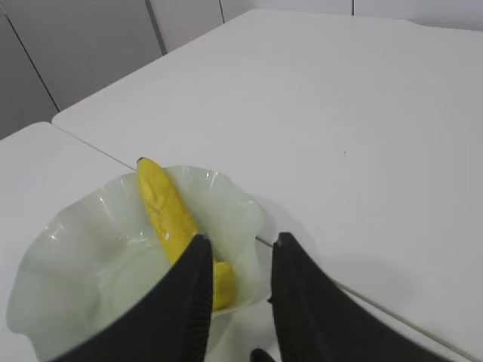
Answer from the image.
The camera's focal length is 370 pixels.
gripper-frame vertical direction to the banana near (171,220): down
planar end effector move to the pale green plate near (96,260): 144mm to the left, 173mm down
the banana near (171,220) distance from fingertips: 251mm
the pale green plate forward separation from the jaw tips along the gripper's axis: 213mm
